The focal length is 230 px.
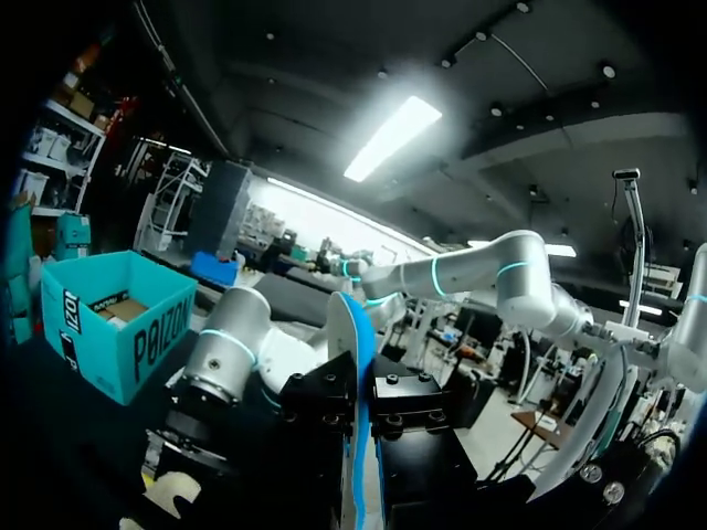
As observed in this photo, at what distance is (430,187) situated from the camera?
375.2 cm

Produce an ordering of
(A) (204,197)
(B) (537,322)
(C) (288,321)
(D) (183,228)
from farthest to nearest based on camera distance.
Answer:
(D) (183,228) → (A) (204,197) → (C) (288,321) → (B) (537,322)

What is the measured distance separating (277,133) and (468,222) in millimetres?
4193

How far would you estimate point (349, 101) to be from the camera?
2.487 meters

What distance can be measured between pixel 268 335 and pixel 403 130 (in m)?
2.418

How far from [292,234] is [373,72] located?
349.6 centimetres

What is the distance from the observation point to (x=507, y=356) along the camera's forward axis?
123.21 inches

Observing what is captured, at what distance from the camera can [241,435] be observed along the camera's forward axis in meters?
0.311

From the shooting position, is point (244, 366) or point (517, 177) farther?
point (517, 177)

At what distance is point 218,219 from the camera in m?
1.664

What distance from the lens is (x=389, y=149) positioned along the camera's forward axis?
2514 millimetres

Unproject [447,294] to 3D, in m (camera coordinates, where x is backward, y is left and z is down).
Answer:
(-0.540, -0.214, 0.056)

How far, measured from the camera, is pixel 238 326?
299 millimetres

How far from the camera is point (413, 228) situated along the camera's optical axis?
5.028 m

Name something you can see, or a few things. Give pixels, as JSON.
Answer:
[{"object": "insole", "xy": [360, 330]}]

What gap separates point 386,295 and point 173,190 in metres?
6.070

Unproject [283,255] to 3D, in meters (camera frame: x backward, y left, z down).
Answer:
(-4.080, 1.391, -0.286)

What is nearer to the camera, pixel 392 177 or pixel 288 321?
pixel 288 321
